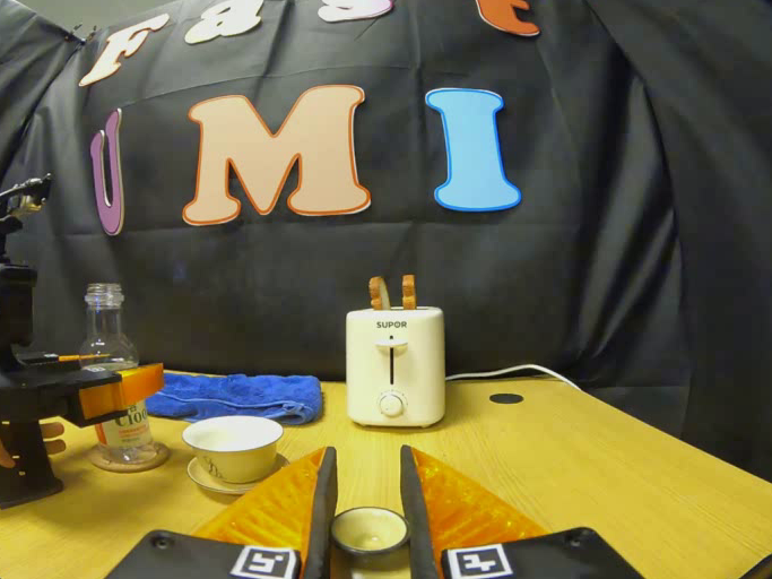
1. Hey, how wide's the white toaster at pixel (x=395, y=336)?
12.6 cm
